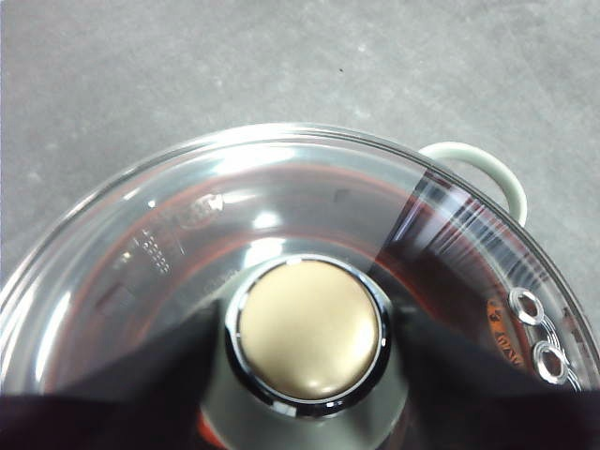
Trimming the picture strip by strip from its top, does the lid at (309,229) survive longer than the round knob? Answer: no
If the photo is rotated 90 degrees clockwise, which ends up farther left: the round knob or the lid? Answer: the round knob
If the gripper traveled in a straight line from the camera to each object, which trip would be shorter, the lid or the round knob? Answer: the round knob
